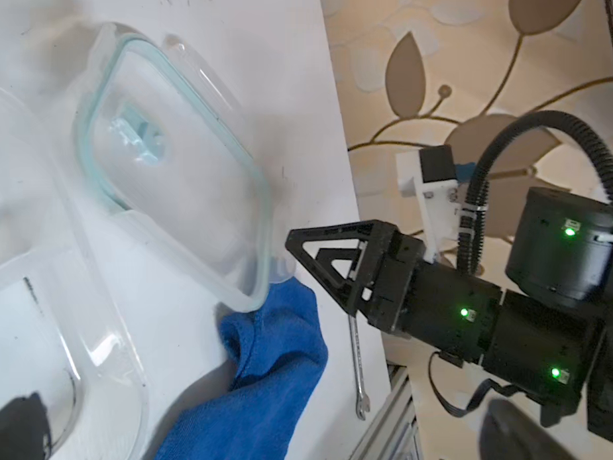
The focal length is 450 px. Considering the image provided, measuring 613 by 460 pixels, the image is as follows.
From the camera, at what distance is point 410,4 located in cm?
59.2

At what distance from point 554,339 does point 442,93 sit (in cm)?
38.9

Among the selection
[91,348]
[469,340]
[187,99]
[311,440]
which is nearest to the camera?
[91,348]

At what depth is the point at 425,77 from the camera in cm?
60.7

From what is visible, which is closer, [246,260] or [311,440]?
[246,260]

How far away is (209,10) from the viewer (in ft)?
1.264

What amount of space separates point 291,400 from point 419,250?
0.179 metres

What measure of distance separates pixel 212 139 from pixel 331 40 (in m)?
0.359

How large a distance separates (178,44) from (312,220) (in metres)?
0.241

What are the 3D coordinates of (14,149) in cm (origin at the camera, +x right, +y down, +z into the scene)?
(-16.8, -4.3, 23.5)

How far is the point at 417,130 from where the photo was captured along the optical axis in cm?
62.8

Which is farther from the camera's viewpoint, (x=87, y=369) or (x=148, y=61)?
(x=148, y=61)

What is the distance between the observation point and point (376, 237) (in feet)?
1.089

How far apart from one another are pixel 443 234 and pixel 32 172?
28.6cm

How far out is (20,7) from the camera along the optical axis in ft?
0.782

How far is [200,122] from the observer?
14.45 inches

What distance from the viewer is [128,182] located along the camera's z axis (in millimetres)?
302

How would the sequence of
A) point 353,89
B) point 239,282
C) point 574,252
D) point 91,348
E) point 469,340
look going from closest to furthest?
1. point 574,252
2. point 91,348
3. point 469,340
4. point 239,282
5. point 353,89

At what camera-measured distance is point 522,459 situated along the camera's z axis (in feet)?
0.292

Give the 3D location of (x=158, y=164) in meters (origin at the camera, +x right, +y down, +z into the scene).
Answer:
(-0.114, -0.048, 0.324)

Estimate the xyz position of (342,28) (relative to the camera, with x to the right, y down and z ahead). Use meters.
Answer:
(0.051, -0.284, 0.641)

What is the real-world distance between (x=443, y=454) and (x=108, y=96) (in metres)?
0.680

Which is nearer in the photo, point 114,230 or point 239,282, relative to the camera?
point 114,230
